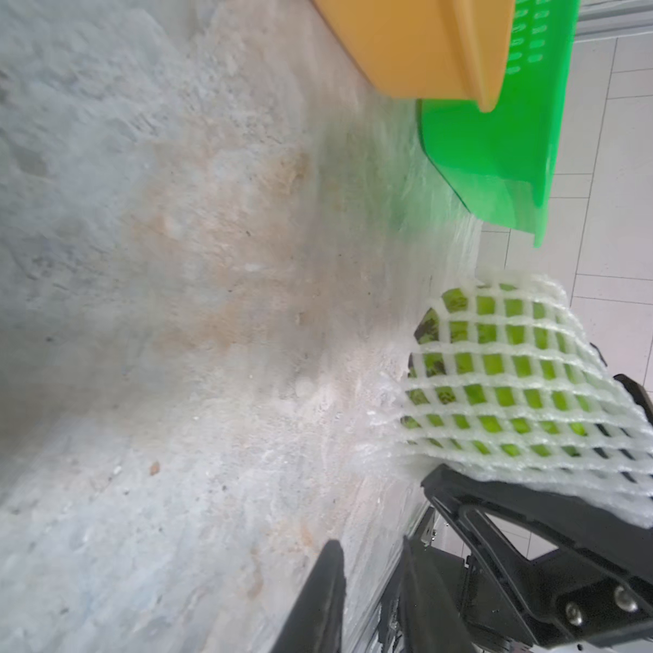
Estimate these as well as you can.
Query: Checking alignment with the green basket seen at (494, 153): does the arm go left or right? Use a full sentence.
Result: With the gripper as reference, the green basket sits to the right.
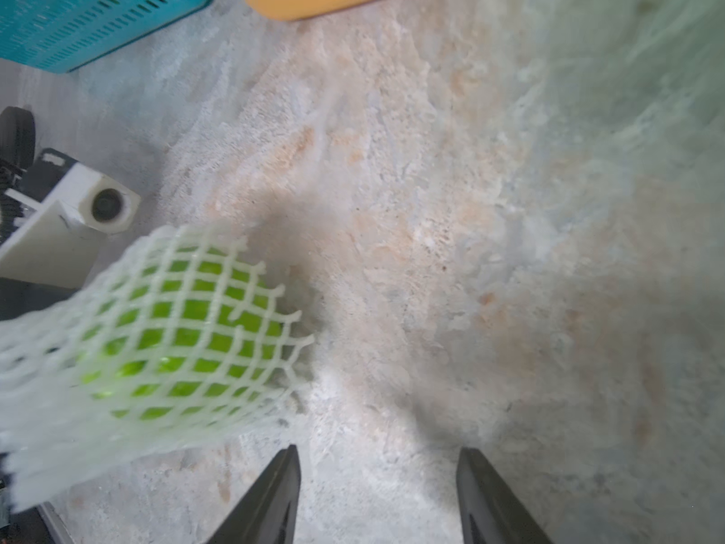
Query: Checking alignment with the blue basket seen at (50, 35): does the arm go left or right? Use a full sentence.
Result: With the gripper as reference, the blue basket sits to the left.
